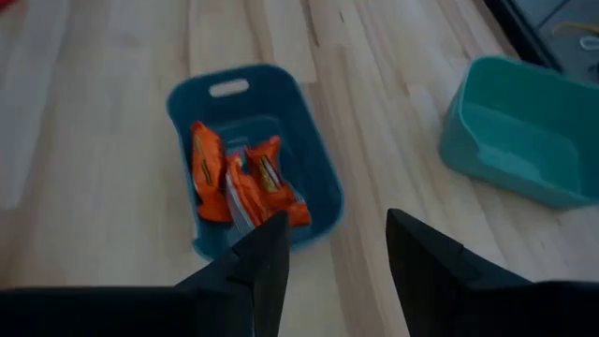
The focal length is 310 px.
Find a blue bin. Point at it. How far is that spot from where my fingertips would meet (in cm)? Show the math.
Where the fingertips would meet: at (331, 222), depth ≈ 10.9 cm
Blue bin: at (318, 187), depth ≈ 24.2 cm
Forward = object depth - fingertip depth = 24.2 - 10.9 = 13.3 cm
Right of the fingertips ≈ 0.2 cm
Down from the fingertips ≈ -0.5 cm
Distance = sqrt(forward^2 + right^2 + down^2) = sqrt(13.3^2 + 0.2^2 + (-0.5)^2) = 13.3 cm
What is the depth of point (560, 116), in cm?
29.5
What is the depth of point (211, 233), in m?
0.230
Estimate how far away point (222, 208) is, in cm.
23.3
